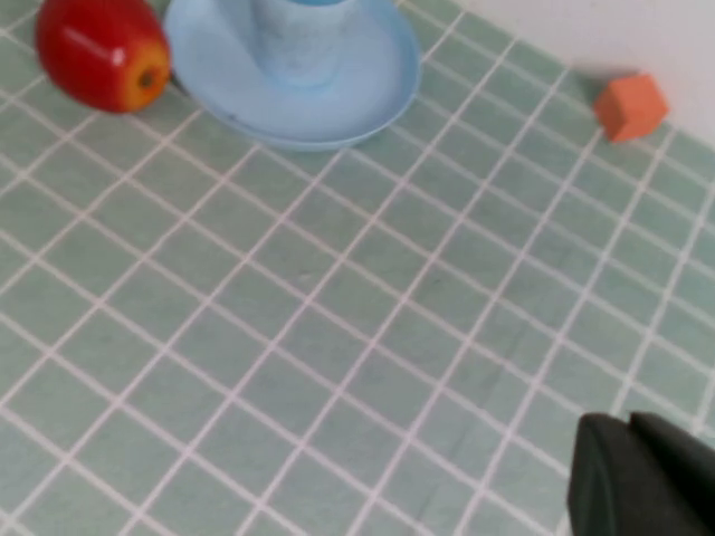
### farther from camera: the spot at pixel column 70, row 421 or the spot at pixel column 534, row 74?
the spot at pixel column 534, row 74

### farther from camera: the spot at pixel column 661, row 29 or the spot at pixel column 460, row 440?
the spot at pixel column 661, row 29

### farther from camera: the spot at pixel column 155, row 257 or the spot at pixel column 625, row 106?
the spot at pixel column 625, row 106

